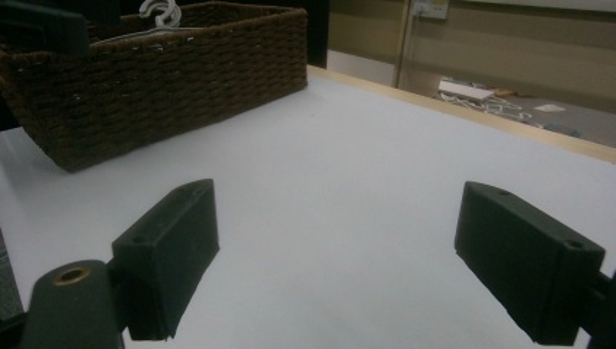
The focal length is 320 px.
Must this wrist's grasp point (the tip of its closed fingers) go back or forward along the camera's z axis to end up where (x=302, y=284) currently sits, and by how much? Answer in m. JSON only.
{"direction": "forward", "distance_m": 0.114}

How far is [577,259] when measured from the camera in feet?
0.213

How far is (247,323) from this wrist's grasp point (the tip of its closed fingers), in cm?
13.5

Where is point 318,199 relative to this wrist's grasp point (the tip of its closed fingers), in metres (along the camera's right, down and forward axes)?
(0.002, 0.018, 0.192)

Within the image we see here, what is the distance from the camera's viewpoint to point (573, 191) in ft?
1.017

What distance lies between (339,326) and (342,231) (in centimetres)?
8.4

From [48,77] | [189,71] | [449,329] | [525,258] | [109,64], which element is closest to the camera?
[525,258]

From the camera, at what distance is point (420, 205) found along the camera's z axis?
296 mm

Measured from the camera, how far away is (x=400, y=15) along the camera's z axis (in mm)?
1561

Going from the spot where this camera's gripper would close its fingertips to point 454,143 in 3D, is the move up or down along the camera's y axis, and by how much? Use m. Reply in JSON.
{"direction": "up", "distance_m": 0.045}

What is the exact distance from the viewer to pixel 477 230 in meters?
0.091

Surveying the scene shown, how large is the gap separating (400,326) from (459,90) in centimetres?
223.0

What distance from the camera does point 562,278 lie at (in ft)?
0.218

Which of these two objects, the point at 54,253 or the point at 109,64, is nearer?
the point at 54,253

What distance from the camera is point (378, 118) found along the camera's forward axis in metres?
0.450

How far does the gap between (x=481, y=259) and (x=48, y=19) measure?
24.7 cm

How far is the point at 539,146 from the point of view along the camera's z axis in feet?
1.253

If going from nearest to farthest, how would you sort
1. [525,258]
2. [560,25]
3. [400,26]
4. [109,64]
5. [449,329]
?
1. [525,258]
2. [449,329]
3. [109,64]
4. [560,25]
5. [400,26]

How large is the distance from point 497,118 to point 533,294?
479mm

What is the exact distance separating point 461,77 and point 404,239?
1.492 meters

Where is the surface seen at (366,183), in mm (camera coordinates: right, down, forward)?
(61, 10, 325)

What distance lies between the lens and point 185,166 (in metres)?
0.354

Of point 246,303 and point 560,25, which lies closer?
point 246,303

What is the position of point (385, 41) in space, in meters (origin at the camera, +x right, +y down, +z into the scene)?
(0.416, -0.706, 1.672)

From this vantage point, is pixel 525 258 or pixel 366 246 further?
pixel 366 246

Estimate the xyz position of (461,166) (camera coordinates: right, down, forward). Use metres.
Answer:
(0.171, -0.009, 0.349)

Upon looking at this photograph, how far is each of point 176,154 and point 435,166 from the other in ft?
0.976
